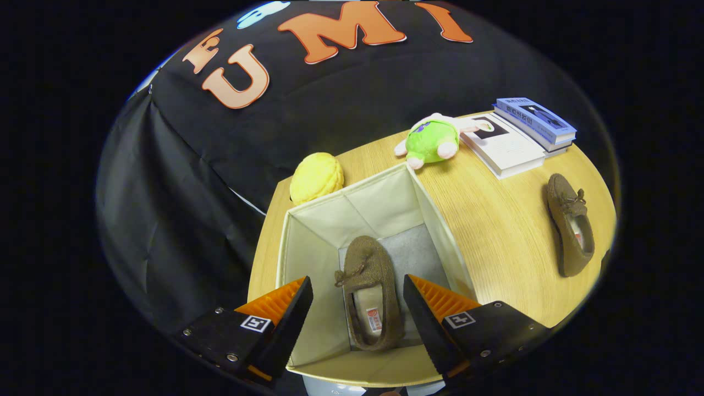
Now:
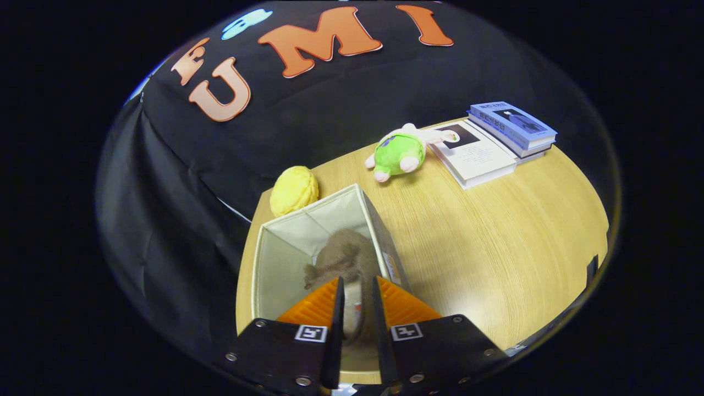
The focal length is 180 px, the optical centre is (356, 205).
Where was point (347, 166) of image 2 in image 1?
[373, 154]
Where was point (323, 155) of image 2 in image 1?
[342, 146]
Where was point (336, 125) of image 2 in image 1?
[360, 113]
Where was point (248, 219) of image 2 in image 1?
[262, 211]
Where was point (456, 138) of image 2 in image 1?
[491, 128]
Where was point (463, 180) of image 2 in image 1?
[499, 170]
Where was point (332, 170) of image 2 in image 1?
[356, 158]
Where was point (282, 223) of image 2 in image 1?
[314, 208]
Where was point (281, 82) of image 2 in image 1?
[302, 68]
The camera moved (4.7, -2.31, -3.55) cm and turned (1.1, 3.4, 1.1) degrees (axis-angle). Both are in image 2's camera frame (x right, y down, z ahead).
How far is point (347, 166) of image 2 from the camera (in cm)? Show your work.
Match in image 1: (373, 154)
Lens distortion: too large to triangulate
Depth ≈ 58.9 cm
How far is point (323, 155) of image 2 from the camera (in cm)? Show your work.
Match in image 1: (342, 146)
Lens distortion: too large to triangulate
Depth ≈ 71.7 cm
